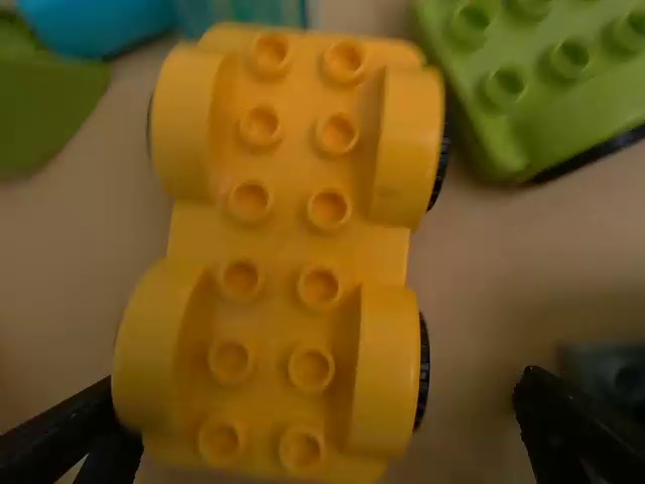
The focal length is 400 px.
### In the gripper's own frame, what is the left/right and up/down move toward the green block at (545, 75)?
right 49 millimeters / up 68 millimeters

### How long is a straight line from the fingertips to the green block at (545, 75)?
roughly 88 millimeters

